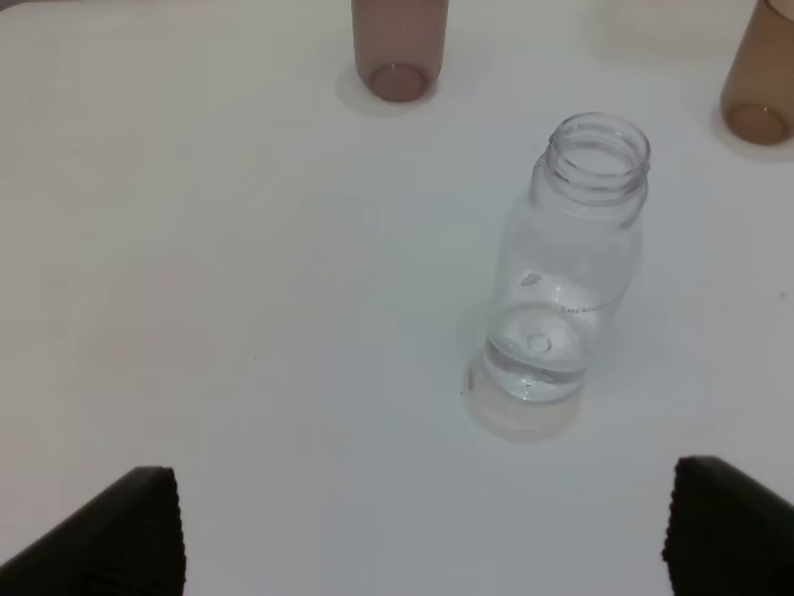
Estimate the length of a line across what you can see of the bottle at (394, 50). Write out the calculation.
Real size ≈ 6.2 cm
Edge pixels: (355, 50), (443, 50)
Apparent size = 443 − 355 = 88 px
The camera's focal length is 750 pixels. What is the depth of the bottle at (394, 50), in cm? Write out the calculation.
Distance from the camera = focal length × real size ÷ apparent size = 750 × 6.2 ÷ 88 = 52.8 cm
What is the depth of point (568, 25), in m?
0.61
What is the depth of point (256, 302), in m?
0.43
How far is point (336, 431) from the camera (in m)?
0.38
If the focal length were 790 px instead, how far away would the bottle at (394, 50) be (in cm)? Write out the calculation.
Distance from the camera = focal length × real size ÷ apparent size = 790 × 6.2 ÷ 88 = 55.7 cm
